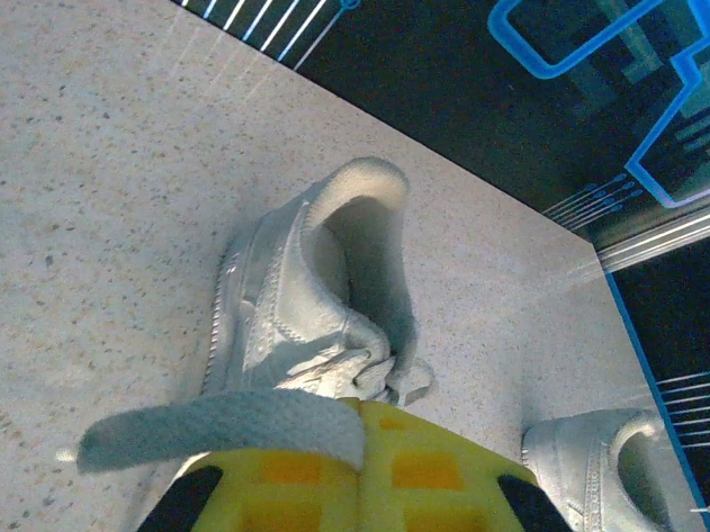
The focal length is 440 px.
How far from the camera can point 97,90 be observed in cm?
27.2

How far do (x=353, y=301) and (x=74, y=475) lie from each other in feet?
0.523

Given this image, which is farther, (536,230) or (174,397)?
(536,230)

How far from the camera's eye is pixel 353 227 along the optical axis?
0.265 meters

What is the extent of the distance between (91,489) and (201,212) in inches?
6.57

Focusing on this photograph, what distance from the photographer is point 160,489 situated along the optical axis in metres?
0.209

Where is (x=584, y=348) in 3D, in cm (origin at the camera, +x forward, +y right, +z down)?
(63.3, 33.3, 11.9)

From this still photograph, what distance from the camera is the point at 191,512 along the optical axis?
5.5 cm

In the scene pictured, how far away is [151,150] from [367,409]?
10.21 inches

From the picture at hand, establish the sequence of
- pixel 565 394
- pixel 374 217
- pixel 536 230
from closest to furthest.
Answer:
pixel 374 217 < pixel 565 394 < pixel 536 230

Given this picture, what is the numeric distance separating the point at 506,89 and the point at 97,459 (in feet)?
1.712

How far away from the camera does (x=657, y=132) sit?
587 millimetres

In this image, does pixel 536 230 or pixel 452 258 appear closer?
pixel 452 258

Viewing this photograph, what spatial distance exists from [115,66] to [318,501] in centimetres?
32.2

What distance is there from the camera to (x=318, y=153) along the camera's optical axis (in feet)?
1.304

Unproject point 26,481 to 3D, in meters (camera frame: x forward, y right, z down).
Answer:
(0.178, -0.135, 0.089)

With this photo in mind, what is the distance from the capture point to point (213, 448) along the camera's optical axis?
64mm

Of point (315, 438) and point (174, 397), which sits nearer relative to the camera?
point (315, 438)

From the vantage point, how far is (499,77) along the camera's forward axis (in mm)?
469

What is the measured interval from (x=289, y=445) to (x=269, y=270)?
0.520 feet

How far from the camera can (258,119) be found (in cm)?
36.1

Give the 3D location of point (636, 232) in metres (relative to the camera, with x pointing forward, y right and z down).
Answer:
(0.852, 0.551, -0.066)

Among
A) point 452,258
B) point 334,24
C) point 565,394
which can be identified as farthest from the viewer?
point 565,394
